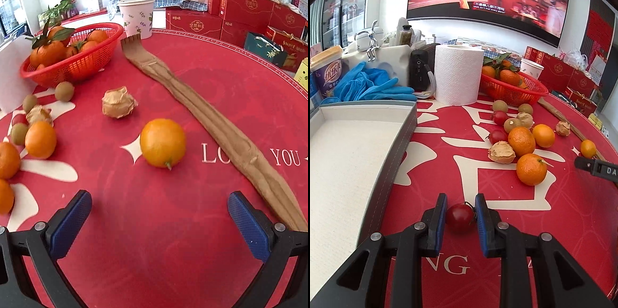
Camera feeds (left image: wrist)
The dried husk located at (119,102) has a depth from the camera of 13.8cm.
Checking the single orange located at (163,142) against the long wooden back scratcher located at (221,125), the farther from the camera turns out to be the long wooden back scratcher.
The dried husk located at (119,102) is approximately 3.1cm in width.
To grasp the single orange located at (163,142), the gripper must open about 3.2cm.
